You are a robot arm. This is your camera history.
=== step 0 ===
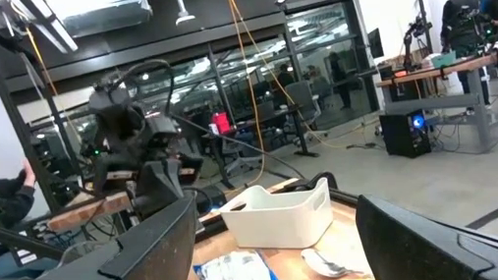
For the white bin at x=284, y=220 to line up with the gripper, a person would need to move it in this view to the left.
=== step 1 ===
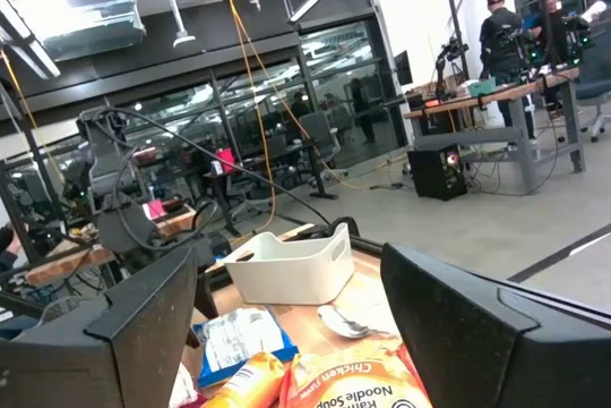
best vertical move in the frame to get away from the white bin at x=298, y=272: up
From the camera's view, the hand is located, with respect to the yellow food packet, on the right.
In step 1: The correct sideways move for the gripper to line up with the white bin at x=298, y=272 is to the right.
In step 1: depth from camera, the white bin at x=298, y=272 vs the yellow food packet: farther
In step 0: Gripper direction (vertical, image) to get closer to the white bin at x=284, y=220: down.
